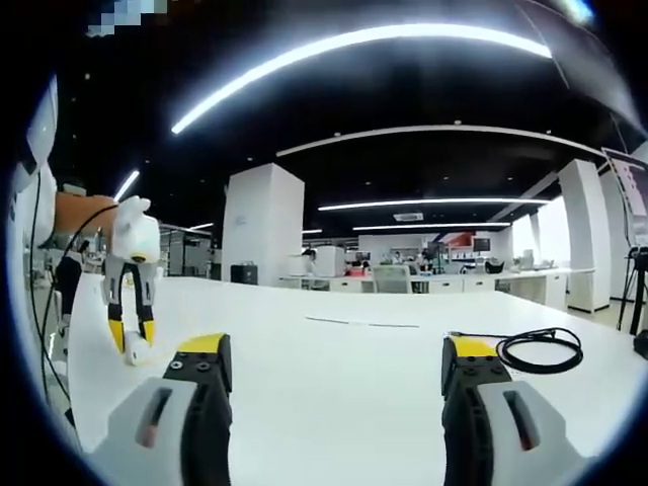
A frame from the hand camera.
pixel [258, 137]/pixel [278, 308] closer to camera = pixel [278, 308]
distance from camera to pixel [313, 162] (metres) = 3.57
depth of pixel [357, 422] (metres) = 0.14
Distance (pixel [352, 318], pixel [278, 308]) (metres) = 0.27
